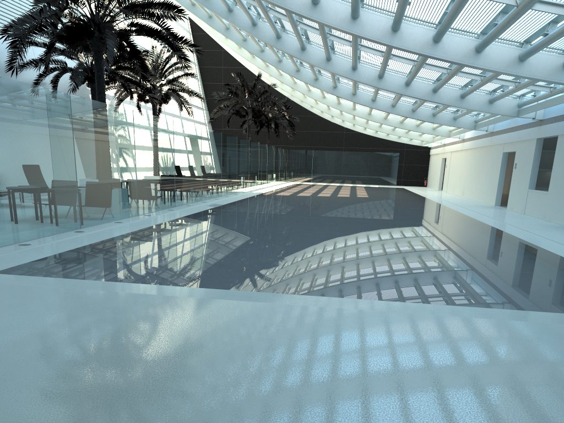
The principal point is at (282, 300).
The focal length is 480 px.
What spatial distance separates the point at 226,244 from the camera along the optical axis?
9.18m

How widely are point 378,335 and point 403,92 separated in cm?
1478

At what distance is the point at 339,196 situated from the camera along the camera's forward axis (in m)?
24.4

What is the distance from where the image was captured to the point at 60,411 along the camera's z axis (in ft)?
9.43

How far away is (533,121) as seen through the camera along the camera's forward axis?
1702 centimetres

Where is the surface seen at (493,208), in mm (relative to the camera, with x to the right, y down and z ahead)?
(8693, -3802, 19762)

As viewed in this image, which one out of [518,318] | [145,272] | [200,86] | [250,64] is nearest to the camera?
[518,318]

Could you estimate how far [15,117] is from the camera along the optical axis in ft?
26.1

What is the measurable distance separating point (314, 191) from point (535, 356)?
25.1 m

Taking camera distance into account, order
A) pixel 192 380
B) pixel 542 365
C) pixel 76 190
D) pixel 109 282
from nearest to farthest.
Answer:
pixel 192 380
pixel 542 365
pixel 109 282
pixel 76 190

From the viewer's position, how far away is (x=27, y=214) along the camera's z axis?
27.7 feet

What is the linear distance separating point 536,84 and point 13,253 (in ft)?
45.3

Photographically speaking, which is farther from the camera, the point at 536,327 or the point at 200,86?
the point at 200,86

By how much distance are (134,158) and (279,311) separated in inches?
361

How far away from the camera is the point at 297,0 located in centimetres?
1094

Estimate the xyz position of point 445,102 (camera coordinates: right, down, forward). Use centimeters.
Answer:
(562, -682, 1653)

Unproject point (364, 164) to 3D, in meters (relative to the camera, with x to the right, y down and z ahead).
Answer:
(6.83, -11.31, 39.80)

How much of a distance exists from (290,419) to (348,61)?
1659cm

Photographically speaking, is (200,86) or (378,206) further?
(200,86)

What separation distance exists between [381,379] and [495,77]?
12270 mm

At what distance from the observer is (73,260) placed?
287 inches

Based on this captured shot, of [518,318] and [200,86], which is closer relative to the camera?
[518,318]

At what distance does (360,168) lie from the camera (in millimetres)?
39944
